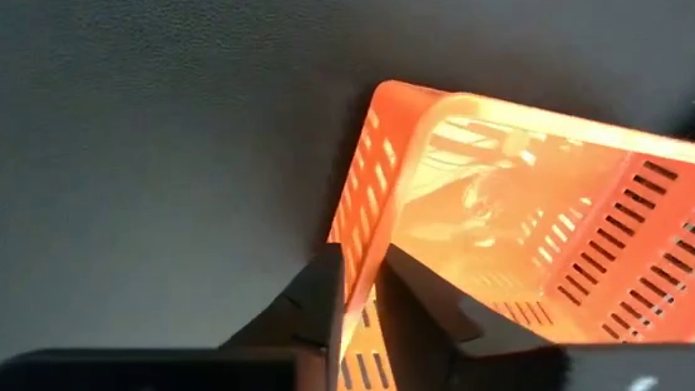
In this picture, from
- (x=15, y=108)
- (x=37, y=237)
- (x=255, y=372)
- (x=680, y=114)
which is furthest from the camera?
(x=680, y=114)

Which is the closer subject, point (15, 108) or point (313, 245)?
point (15, 108)

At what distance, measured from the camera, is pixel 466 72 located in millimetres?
133

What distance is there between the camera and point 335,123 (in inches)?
5.23

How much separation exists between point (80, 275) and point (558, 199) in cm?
18.6

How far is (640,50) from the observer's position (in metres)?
0.14

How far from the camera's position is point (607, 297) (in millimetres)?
173

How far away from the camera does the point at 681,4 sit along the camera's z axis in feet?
0.45

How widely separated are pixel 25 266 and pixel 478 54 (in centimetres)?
16.7

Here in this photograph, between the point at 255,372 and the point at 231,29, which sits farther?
the point at 231,29

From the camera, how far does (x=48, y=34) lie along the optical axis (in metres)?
0.10

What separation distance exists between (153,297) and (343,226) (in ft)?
0.27

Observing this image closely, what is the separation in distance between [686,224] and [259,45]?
158 millimetres

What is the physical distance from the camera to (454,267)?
0.579 feet

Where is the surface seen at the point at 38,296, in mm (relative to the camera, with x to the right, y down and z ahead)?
(-112, 37, 142)

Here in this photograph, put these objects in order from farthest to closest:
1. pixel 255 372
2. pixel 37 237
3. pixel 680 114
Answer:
pixel 680 114 > pixel 37 237 > pixel 255 372

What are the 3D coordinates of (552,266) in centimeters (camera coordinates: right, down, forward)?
(9.4, 3.3, 19.1)

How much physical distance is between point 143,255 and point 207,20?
8.4cm

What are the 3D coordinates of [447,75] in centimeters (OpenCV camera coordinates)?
(3.2, -3.8, 13.3)

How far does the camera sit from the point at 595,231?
0.18 meters

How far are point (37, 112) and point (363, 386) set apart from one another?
0.426ft

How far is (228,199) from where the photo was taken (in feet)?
0.46

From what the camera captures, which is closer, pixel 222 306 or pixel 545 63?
pixel 545 63
